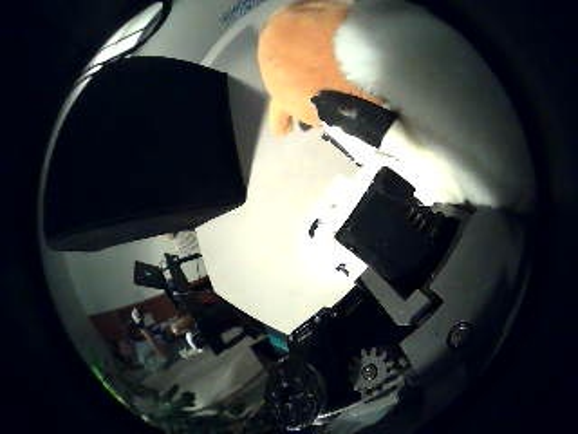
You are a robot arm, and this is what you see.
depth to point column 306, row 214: 12.7 cm.
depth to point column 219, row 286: 31.0 cm.
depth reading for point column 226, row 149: 16.3 cm.
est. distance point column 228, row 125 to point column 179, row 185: 11.8 cm.
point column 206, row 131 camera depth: 14.2 cm.
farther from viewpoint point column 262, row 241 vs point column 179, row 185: Point column 262, row 241.
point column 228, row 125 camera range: 17.0 cm.
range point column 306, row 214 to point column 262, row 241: 7.5 cm.
